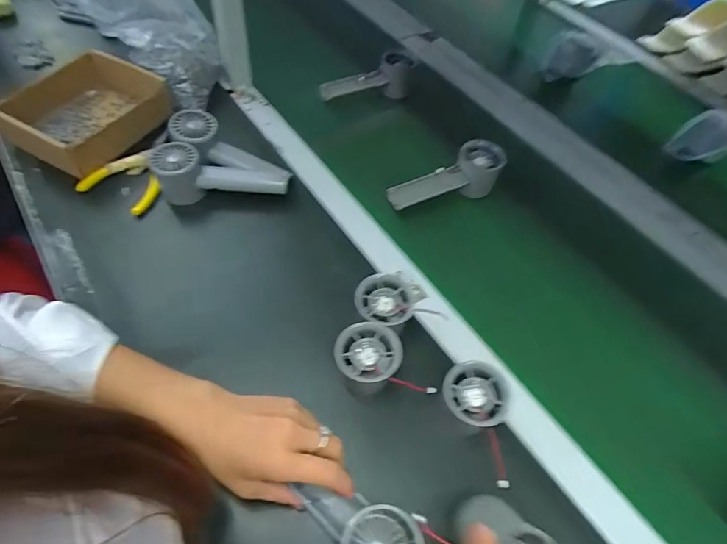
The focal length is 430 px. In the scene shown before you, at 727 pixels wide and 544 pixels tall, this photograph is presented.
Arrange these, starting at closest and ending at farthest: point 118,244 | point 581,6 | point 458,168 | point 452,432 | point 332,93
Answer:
point 452,432
point 118,244
point 458,168
point 332,93
point 581,6

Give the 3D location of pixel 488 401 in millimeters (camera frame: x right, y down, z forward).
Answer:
(110, 114, 379)

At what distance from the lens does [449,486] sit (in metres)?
0.398

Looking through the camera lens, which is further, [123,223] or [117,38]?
[117,38]

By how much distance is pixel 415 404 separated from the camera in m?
0.415

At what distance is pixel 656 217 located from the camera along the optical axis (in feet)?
2.030

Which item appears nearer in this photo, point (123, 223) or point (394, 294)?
point (394, 294)

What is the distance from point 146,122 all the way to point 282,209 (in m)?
0.217

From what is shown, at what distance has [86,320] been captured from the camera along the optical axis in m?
0.368

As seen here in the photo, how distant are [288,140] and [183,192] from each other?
0.551ft

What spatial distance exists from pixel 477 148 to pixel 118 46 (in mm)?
519

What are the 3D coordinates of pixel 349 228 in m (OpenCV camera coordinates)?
(-0.019, -0.059, 0.578)

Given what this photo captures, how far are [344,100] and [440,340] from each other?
0.416 metres

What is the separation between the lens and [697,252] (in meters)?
0.587

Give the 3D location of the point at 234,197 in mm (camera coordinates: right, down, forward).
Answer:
(-158, -91, 524)

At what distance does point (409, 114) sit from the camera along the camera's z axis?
0.684 m

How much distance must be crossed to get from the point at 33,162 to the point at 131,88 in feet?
0.520

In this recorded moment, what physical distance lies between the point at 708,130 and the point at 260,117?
0.682 meters

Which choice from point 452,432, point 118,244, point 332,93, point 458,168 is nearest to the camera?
point 452,432

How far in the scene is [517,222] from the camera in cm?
59.6

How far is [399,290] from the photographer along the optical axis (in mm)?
436

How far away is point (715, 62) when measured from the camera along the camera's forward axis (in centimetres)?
80.4
